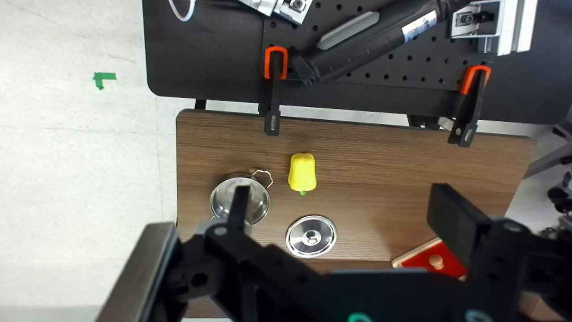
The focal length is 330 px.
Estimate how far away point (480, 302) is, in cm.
7.3
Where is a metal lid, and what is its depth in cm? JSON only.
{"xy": [311, 236], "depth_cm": 65.9}
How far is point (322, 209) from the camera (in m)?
0.63
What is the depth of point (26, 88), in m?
1.19
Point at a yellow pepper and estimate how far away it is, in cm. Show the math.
Pixel: (303, 173)
Opposite edges: (288, 174), (315, 174)
Apparent size = 315 - 288 = 27 px
Real size ≈ 4.6 cm
Depth = focal length × real size / apparent size = 330 × 4.6 / 27 = 56.2 cm
